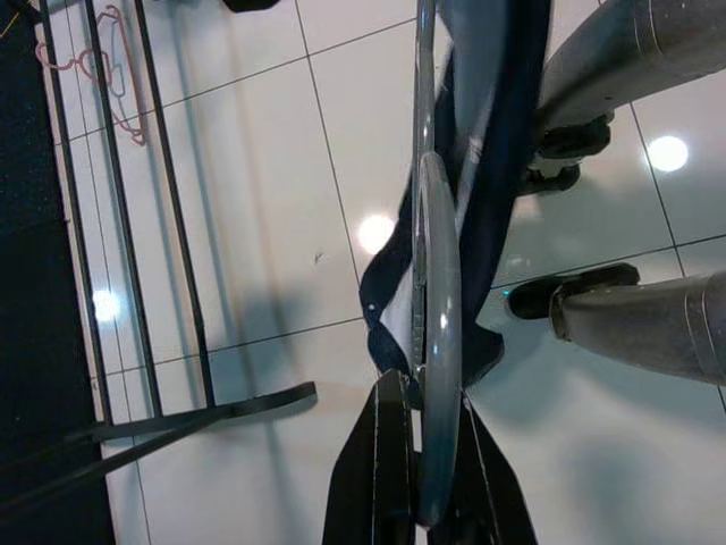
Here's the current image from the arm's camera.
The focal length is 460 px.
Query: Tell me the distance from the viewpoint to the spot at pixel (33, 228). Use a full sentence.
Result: Relative to the camera, the spot at pixel (33, 228) sits at a depth of 99.7 cm.
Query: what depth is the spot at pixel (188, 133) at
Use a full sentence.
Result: From where the picture was taken, the spot at pixel (188, 133) is about 97.1 cm away.
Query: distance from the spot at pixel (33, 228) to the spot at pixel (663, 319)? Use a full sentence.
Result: The vector from the spot at pixel (33, 228) to the spot at pixel (663, 319) has a length of 116.1 cm.
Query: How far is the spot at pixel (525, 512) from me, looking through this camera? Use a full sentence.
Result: Looking through the camera, the spot at pixel (525, 512) is about 7.2 cm away.
